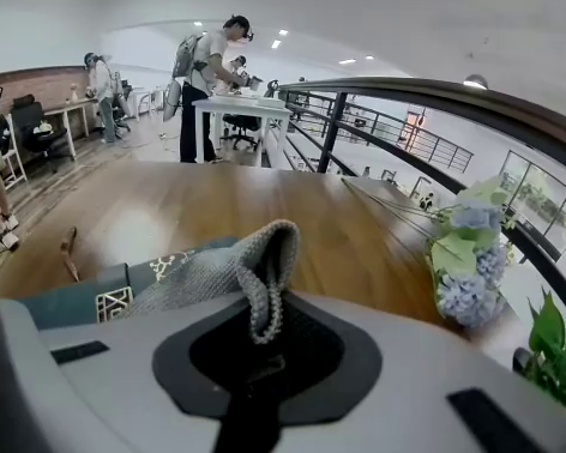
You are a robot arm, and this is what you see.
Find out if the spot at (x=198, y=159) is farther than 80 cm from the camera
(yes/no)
yes
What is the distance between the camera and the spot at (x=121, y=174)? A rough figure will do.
22 cm
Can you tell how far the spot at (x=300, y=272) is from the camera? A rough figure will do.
16 cm
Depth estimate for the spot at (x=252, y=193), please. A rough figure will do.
25 cm
